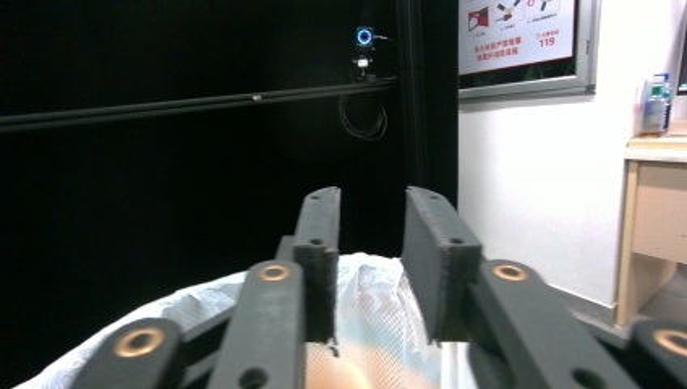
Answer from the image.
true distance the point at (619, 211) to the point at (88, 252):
1.85 m
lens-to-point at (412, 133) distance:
1.58 m
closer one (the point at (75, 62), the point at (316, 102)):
The point at (75, 62)
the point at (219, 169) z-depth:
1.30 m
